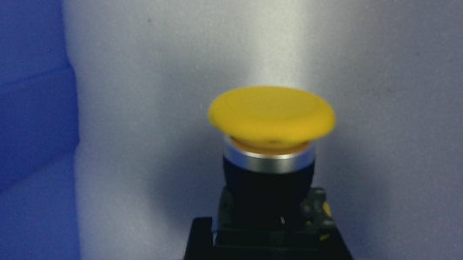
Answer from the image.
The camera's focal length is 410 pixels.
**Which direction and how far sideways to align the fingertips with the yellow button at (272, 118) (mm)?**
right: 1

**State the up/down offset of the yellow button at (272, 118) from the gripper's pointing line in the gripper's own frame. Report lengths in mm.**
up: 54

